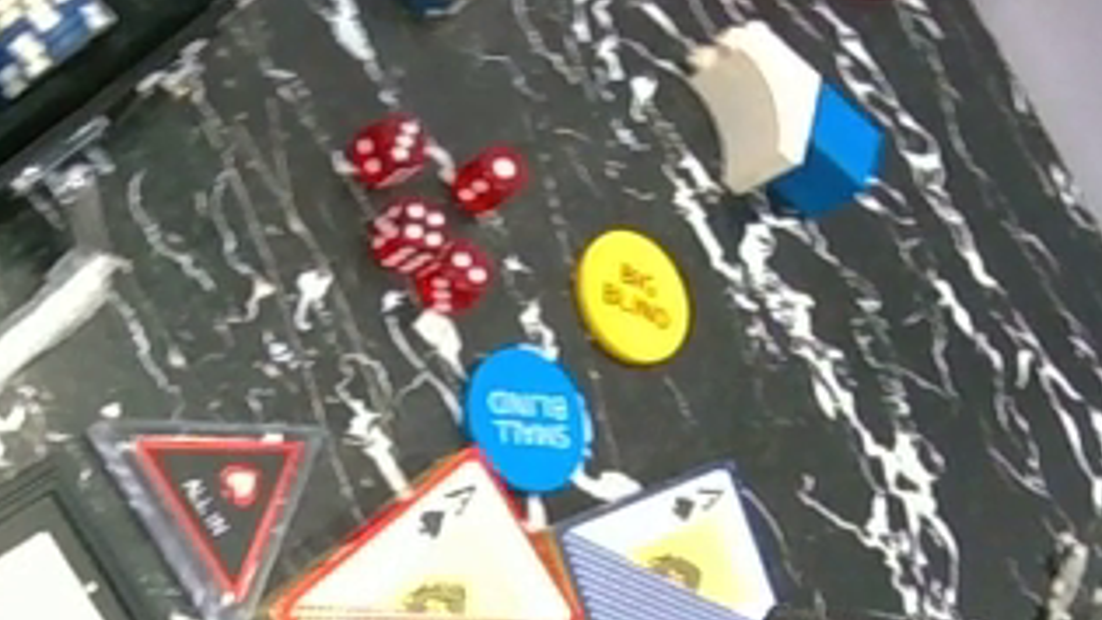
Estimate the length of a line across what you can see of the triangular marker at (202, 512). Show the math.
Physical size ≈ 5.0 cm
Opposite edges: (117, 482), (281, 541)
Size in pixels = √((281 - 117)² + (541 - 482)²) = 174 px
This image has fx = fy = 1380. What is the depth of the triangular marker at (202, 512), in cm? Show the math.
Distance = focal length · physical size / size in pixels = 1380 · 5.0 / 174 = 39.7 cm
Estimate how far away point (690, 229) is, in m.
0.54
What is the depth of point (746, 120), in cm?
54.7
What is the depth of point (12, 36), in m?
0.35
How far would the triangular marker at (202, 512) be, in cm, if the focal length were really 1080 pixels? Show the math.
Distance = focal length · physical size / size in pixels = 1080 · 5.0 / 174 = 31.0 cm
